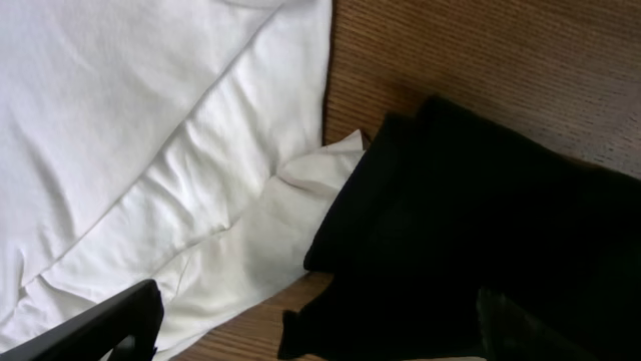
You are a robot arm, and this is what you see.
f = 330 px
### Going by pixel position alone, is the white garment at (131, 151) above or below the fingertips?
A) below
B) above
B

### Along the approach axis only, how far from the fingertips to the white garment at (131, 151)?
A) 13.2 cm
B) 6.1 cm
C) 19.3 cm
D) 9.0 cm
B

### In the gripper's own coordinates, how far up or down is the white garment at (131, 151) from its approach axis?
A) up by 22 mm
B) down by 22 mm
A

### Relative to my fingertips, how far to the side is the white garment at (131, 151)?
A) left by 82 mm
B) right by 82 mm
A

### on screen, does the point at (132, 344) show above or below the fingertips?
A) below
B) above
A

